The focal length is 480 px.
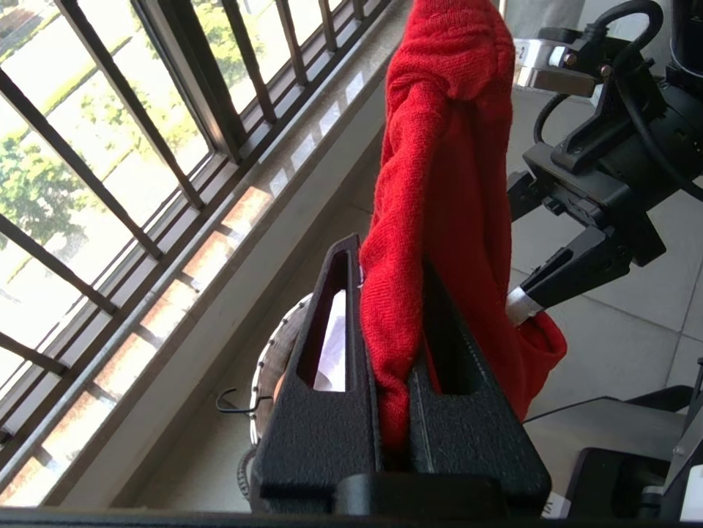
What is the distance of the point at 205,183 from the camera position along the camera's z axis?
0.972 metres

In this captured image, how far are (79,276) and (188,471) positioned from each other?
48.3cm

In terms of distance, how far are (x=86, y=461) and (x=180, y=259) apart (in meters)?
0.389

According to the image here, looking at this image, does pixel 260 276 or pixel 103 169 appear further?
pixel 260 276

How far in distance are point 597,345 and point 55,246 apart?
1.065 metres

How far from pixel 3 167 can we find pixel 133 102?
0.205m

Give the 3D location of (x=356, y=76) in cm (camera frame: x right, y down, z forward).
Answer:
(1.2, -45.4, 115.9)

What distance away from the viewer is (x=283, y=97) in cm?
107.5

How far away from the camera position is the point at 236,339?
1092mm

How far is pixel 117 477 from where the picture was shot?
2.929 feet

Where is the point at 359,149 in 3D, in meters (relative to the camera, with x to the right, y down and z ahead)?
(0.019, -0.299, 1.250)

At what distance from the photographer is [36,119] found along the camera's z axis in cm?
62.0

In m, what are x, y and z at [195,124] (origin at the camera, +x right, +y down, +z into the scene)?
(-0.315, -0.282, 0.953)

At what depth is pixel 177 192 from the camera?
95.1 cm

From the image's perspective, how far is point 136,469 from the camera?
37.16 inches

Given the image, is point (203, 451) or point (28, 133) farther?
point (203, 451)

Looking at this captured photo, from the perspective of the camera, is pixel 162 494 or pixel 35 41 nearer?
pixel 35 41

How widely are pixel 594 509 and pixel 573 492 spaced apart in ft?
0.109

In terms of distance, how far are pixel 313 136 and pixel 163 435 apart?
2.379 ft

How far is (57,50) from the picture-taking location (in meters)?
0.638

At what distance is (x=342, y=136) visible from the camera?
3.738 ft
